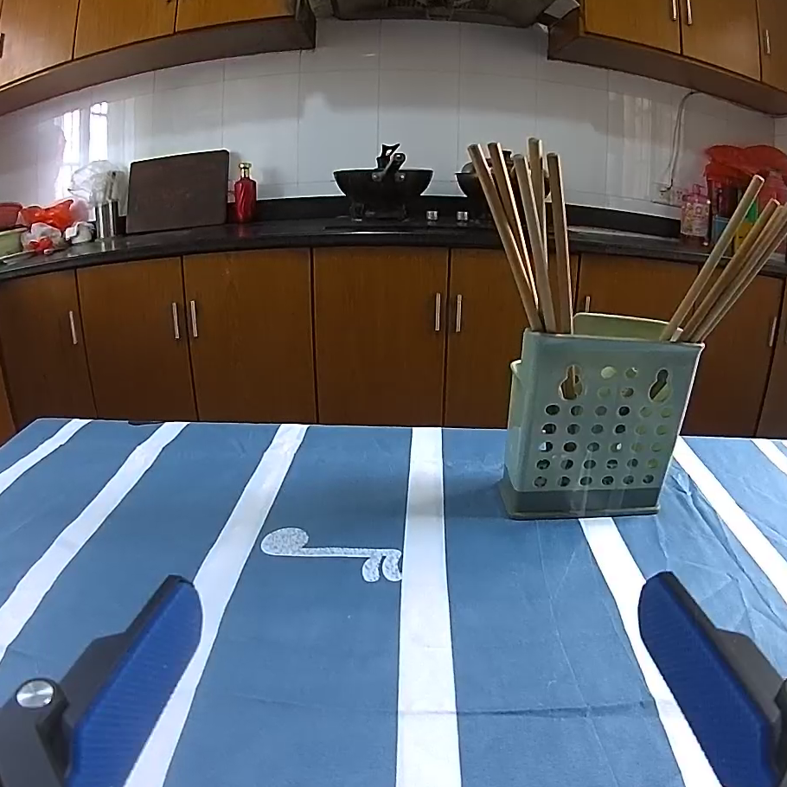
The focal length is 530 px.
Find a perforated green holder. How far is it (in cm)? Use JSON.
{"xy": [598, 399], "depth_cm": 35.2}
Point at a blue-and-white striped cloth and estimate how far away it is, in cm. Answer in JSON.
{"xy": [421, 754], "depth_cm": 21.0}
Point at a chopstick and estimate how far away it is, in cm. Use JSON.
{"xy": [555, 172], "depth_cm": 25.5}
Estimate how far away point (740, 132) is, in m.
1.751
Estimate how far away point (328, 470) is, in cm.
45.1
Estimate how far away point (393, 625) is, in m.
0.288
